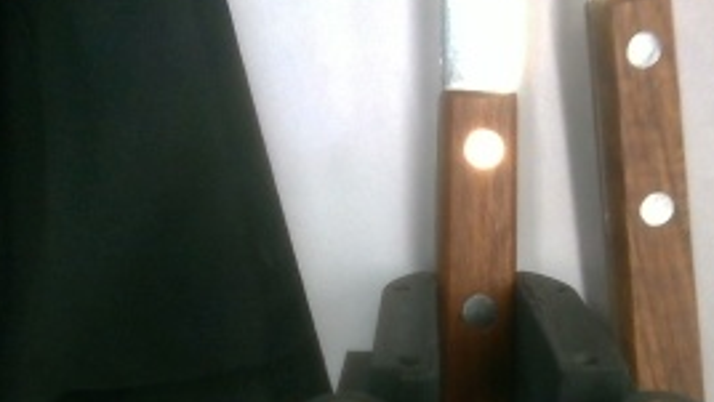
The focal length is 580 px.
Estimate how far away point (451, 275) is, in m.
0.089
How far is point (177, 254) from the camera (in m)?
0.157
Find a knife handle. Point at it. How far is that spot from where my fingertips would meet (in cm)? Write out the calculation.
Where the fingertips would meet: pixel (468, 313), depth ≈ 11.2 cm
Knife handle: pixel (632, 70), depth ≈ 9.8 cm
Ahead = object depth - fingertip depth = 9.8 - 11.2 = -1.4 cm
Right of the fingertips ≈ 2.7 cm
Down from the fingertips ≈ -4.2 cm
Distance = sqrt(ahead^2 + right^2 + down^2) = sqrt((-1.4)^2 + 2.7^2 + (-4.2)^2) = 5.2 cm
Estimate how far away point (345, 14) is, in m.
0.107
